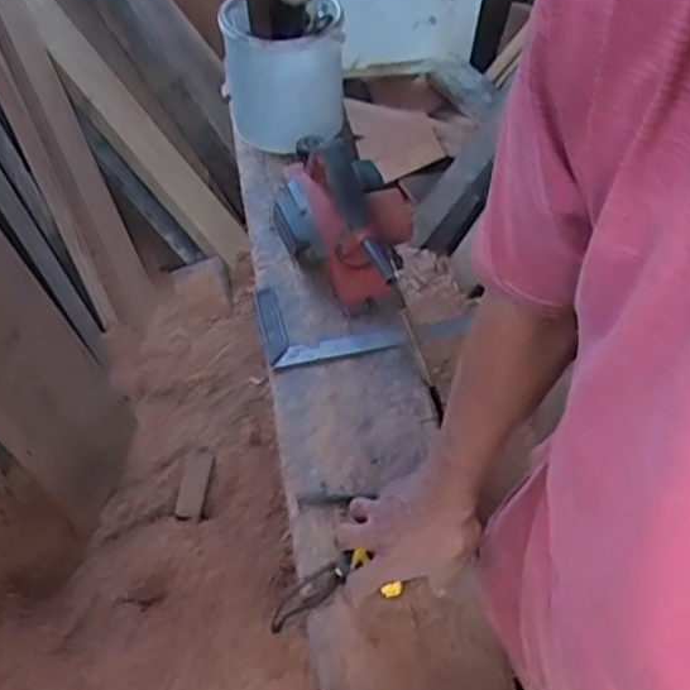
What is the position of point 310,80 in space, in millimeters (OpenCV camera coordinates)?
(-54, -408, 1224)

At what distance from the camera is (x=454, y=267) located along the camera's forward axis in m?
1.889

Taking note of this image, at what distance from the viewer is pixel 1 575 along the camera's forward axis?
3.313 feet

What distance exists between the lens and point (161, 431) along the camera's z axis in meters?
1.323

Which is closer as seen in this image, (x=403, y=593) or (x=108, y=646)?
(x=403, y=593)

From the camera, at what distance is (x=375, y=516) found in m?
0.739

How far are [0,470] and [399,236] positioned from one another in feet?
2.055

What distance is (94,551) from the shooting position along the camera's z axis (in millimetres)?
1117

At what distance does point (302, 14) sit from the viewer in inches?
46.86

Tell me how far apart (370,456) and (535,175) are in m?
0.568

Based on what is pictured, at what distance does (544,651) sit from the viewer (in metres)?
0.572

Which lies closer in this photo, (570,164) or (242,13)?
(570,164)

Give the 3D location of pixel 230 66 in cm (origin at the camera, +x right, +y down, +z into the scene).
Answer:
(-19.1, -46.6, 132.9)

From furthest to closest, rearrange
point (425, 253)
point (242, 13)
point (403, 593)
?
1. point (425, 253)
2. point (242, 13)
3. point (403, 593)

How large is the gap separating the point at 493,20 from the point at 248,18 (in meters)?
1.404

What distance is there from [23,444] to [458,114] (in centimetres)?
160.2

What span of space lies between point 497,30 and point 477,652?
82.17 inches

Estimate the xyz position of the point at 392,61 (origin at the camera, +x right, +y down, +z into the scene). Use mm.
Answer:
(138, -826, 2313)

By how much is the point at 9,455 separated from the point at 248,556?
0.356 m

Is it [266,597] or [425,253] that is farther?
[425,253]

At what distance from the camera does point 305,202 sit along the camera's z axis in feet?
3.483

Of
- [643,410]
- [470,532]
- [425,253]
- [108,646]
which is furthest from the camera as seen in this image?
[425,253]

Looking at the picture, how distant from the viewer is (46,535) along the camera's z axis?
109.9cm
